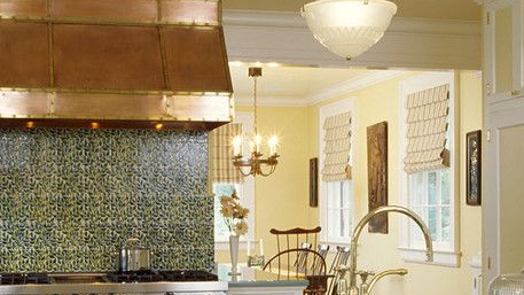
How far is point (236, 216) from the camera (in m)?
7.40
